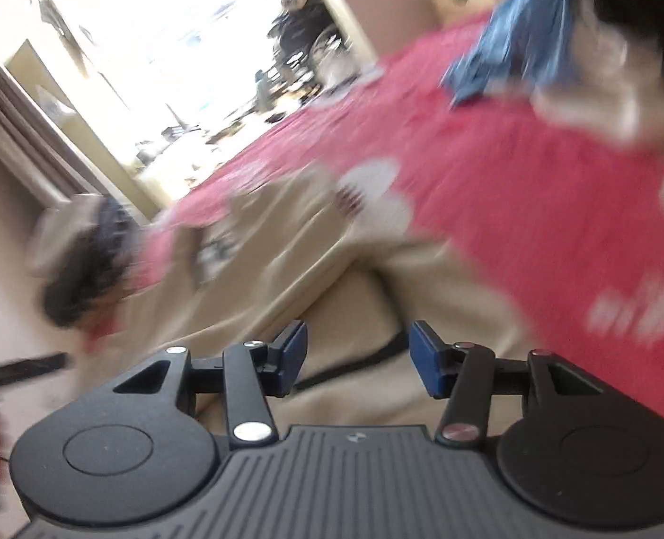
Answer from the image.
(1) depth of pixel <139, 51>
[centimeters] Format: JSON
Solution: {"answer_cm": 244.0}
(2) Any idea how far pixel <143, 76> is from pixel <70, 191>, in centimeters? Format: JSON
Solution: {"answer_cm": 190.8}
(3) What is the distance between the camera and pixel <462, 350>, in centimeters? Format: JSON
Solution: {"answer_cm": 9.7}
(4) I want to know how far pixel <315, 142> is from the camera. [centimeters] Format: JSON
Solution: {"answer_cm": 62.6}
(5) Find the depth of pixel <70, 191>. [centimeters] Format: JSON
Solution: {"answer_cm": 136.8}
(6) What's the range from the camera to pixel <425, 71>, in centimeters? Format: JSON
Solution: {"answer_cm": 60.4}
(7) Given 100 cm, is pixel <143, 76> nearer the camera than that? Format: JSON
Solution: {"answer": false}
